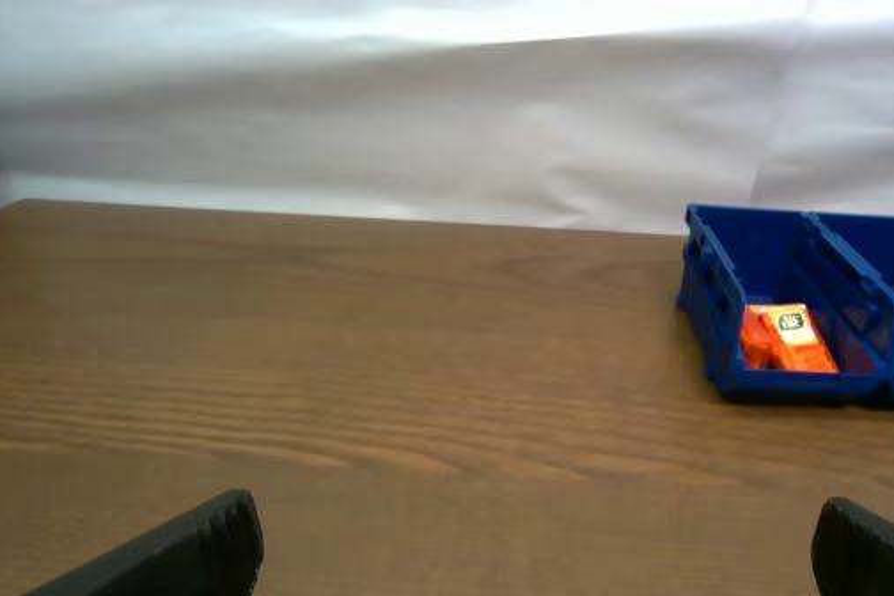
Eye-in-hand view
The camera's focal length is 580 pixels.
Question: Does the orange candy at pixel (786, 337) appear on the left or right relative to the tool tip?
Answer: Right, no doubt.

Question: Would moving the gripper 21 cm in its pointing direction leave it still before the orange candy at pixel (786, 337)?
Answer: Yes

